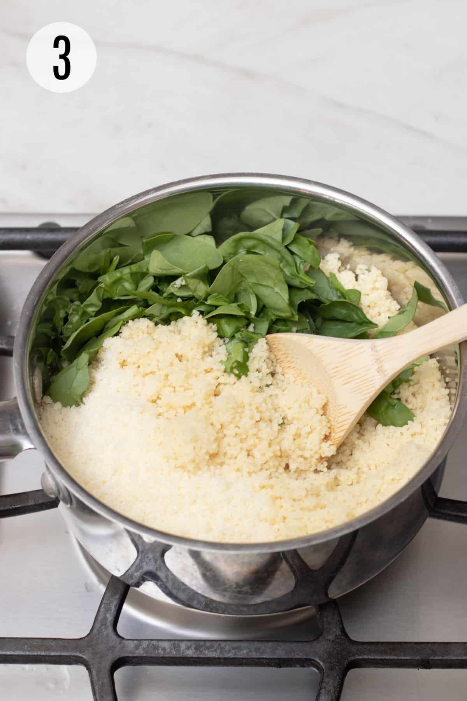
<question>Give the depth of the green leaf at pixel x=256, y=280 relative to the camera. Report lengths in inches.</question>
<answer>19.2in</answer>
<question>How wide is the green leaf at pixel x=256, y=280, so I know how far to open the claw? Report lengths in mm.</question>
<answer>25mm</answer>
